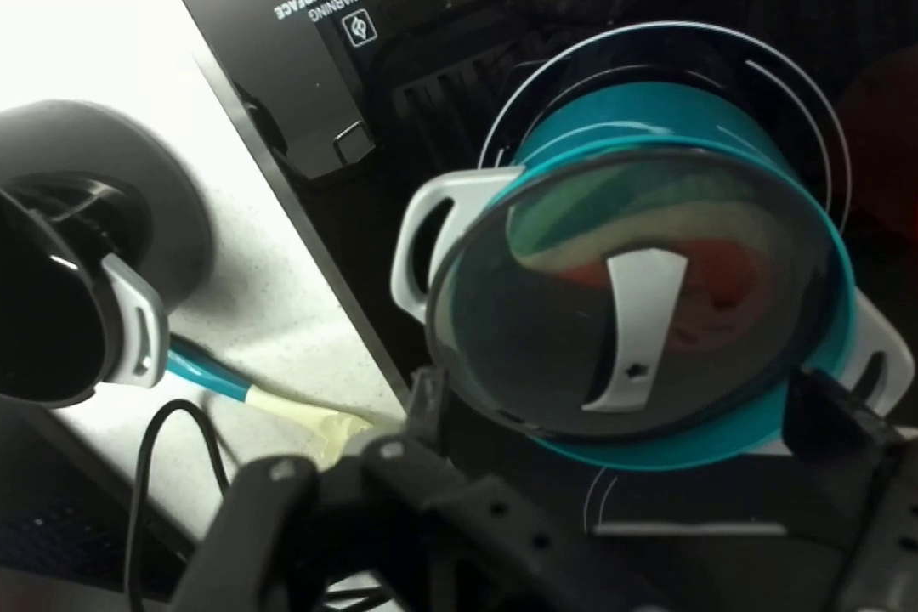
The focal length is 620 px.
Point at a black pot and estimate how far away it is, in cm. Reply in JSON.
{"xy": [81, 235], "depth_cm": 22.2}
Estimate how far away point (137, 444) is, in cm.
40.2
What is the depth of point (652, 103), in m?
0.184
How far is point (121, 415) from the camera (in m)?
0.388
